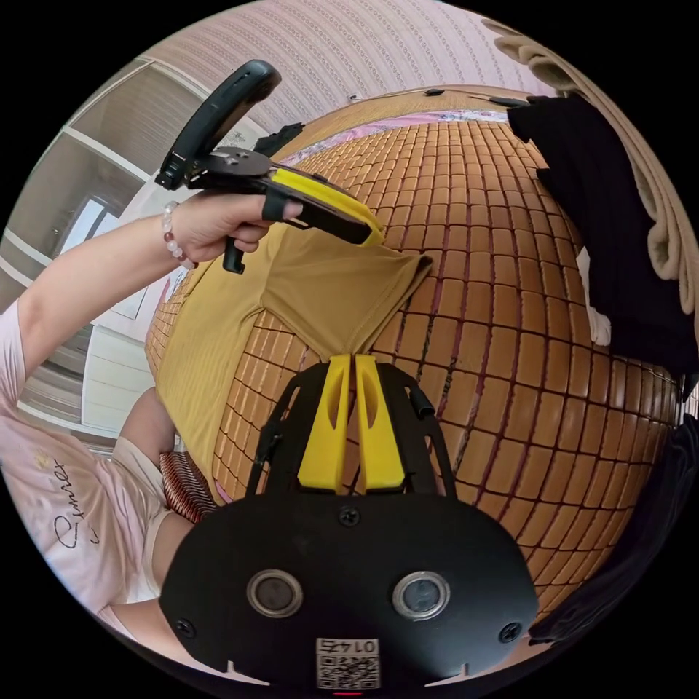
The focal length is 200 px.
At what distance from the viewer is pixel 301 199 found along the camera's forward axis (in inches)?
4.43

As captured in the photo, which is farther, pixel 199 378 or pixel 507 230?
pixel 199 378

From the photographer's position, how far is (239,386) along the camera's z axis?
0.271m

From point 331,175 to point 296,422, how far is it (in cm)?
51.2

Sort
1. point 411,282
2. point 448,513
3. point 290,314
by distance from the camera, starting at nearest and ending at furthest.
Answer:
point 448,513 → point 411,282 → point 290,314

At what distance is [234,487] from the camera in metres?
0.226

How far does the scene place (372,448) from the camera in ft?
0.219

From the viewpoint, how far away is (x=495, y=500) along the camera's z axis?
0.108 meters

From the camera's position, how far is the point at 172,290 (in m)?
0.752

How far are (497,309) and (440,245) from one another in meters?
0.093

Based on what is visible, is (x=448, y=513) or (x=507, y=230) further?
(x=507, y=230)

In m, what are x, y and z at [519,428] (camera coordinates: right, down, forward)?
(0.129, 0.056, 0.117)

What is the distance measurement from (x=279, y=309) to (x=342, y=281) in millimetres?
102

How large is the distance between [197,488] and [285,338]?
500 mm

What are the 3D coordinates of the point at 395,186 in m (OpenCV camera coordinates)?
(0.071, -0.264, 0.250)

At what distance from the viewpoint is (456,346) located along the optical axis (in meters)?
0.157

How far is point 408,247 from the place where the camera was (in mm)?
207

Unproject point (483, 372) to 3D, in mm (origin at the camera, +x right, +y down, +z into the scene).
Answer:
(106, 14, 142)

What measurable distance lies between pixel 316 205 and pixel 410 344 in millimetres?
135

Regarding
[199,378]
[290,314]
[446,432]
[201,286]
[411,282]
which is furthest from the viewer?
[201,286]

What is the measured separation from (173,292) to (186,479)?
0.836 metres

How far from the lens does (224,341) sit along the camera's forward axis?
325 millimetres

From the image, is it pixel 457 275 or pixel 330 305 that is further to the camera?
pixel 330 305
